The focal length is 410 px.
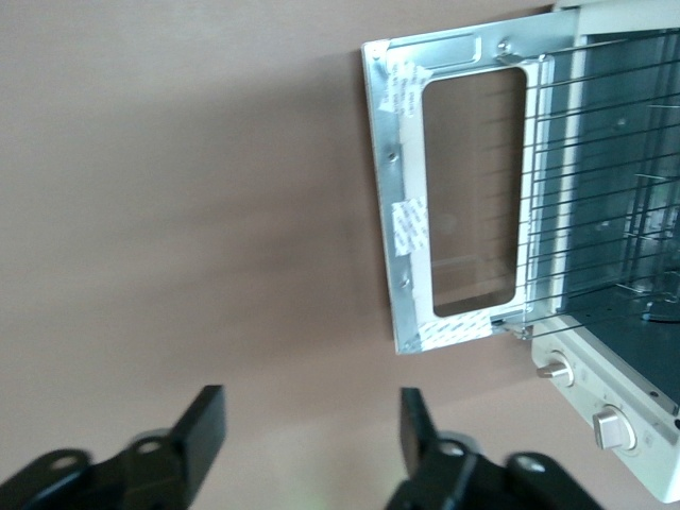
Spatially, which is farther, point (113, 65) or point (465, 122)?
point (465, 122)

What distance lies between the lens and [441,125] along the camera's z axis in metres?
0.364

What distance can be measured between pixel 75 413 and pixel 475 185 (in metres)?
0.461

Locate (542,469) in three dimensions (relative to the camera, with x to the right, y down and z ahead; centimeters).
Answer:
(4.5, 4.8, 9.2)

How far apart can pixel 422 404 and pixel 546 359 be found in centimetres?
37.0

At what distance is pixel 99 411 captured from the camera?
41.7 centimetres

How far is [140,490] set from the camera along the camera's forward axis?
0.260 feet

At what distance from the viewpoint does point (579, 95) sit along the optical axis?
331 millimetres

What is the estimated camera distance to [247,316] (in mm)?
405

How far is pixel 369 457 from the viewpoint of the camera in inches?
20.91

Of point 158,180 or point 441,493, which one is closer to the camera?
point 441,493

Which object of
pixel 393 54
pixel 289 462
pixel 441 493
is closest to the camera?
pixel 441 493

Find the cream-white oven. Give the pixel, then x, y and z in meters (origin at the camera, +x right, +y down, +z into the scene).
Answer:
(622, 409), at (0.231, 0.128, 0.338)

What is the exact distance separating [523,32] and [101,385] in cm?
48.9

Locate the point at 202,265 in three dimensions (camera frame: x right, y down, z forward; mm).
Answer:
(-130, 9, 373)

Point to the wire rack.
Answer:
(599, 180)

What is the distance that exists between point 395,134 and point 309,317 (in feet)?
0.663

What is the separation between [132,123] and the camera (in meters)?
0.313

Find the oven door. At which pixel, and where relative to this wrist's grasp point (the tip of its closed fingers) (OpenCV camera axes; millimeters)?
(402, 223), offset (59, -81, 199)

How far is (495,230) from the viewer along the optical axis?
0.421 meters
